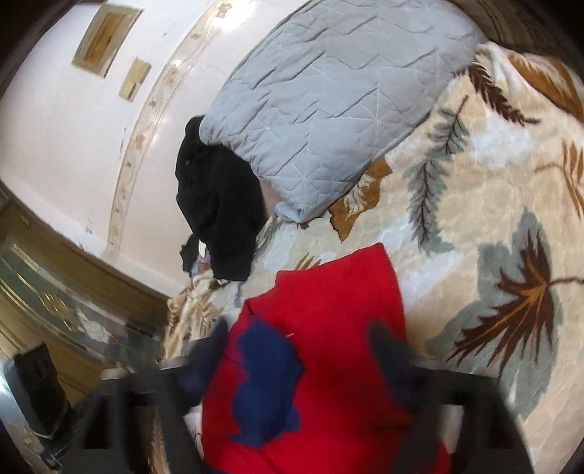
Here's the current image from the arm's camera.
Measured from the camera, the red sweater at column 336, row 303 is 9.7 inches away.
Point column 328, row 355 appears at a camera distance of 8.4 inches.
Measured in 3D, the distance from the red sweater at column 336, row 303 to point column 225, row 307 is 13.4 inches.
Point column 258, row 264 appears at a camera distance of 18.6 inches.
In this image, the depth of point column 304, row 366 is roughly 8.9 inches.
